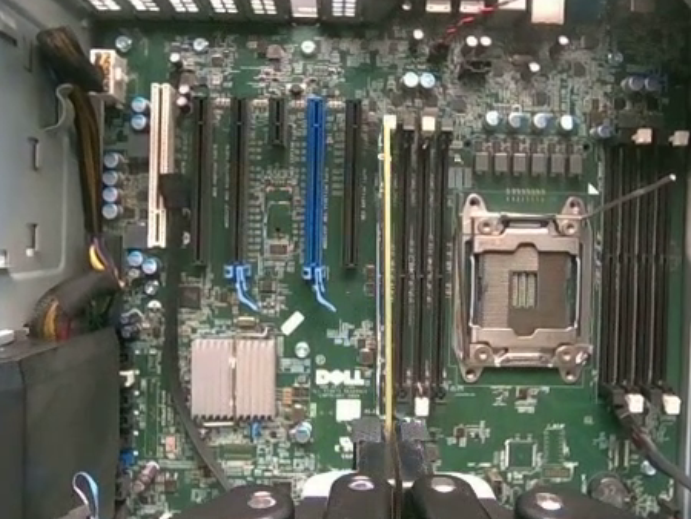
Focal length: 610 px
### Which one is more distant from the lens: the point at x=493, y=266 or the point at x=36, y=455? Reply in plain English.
The point at x=493, y=266 is further.

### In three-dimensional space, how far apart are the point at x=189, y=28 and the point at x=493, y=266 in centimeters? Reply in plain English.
Just about 21.1 cm.

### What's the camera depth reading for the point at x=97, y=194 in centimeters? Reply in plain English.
About 32.1 cm from the camera.

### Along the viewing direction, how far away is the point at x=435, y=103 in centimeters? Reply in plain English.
Around 33.0 cm.

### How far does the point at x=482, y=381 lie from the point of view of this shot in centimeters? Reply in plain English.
Its depth is about 33.6 cm.

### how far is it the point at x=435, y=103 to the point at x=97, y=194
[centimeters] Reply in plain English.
Close to 18.8 cm.

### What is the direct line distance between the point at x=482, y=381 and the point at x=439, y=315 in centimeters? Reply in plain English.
Looks like 4.5 cm.

